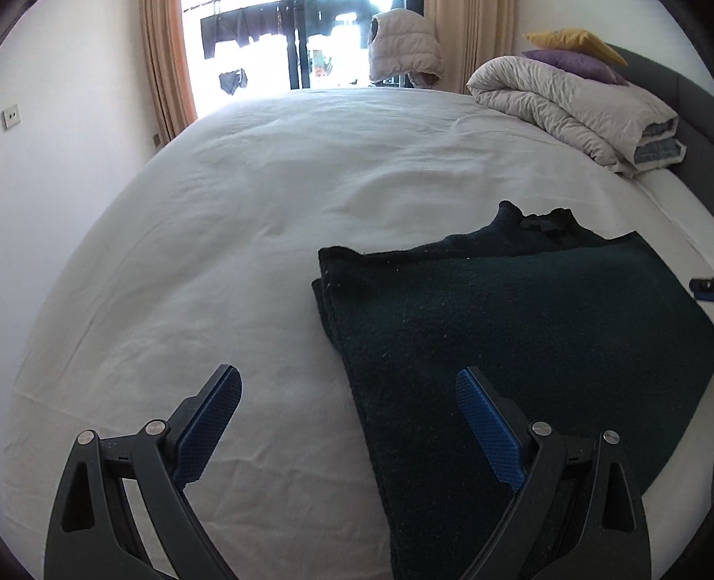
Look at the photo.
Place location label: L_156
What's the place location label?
The place location label is L_156.
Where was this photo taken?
In a bedroom, over a bed.
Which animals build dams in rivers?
Beavers build dams across rivers and streams.
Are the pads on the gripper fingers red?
No, they're blue.
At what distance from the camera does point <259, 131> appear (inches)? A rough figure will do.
Its depth is about 20 in.
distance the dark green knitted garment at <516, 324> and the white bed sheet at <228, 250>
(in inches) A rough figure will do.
It comes to 10 in.
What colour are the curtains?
Beige
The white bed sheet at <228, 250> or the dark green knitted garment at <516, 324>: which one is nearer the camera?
Looks like the dark green knitted garment.
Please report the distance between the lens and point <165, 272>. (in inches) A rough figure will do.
It's about 9 in away.
